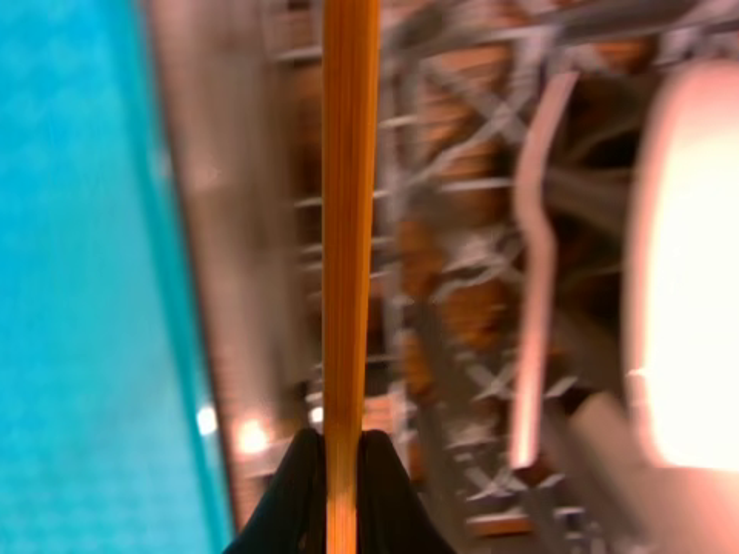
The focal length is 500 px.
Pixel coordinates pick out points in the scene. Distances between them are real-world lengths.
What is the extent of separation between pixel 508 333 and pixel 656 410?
88 mm

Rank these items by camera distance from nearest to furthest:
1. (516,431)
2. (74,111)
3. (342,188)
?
1. (342,188)
2. (74,111)
3. (516,431)

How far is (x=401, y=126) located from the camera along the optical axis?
185 mm

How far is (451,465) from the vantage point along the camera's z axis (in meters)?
0.226

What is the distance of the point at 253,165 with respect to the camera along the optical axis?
200 mm

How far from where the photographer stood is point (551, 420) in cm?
21.5

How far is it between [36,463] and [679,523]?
0.907 ft

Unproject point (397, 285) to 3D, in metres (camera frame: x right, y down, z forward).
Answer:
(0.011, 0.003, 0.206)

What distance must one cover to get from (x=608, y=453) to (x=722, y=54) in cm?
15.0

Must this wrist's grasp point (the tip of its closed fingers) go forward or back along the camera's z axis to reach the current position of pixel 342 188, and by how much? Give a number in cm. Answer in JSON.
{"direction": "back", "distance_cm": 2.8}

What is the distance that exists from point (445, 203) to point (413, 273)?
0.100 ft

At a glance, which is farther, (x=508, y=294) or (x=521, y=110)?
(x=508, y=294)

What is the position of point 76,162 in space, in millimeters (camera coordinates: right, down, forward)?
(-117, -46, 191)

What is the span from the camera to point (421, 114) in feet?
0.606

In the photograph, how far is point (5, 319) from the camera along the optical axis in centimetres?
21.2

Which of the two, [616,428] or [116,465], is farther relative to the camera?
[116,465]

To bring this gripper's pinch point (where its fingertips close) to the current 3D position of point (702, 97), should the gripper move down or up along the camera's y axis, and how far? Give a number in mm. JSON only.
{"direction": "up", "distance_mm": 76}

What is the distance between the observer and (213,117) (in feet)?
0.630

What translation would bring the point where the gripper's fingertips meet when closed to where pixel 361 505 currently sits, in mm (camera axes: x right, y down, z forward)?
(5, -1, -23)

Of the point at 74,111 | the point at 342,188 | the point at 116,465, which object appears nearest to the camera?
the point at 342,188

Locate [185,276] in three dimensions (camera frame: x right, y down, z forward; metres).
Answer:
(-0.080, 0.000, 0.212)

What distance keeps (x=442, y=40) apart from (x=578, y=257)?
95mm

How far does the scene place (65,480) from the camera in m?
0.246

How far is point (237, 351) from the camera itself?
0.230 metres

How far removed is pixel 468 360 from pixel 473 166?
0.260 feet

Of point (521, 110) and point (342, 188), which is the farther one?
point (521, 110)

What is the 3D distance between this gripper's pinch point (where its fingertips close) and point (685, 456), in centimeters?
9.4
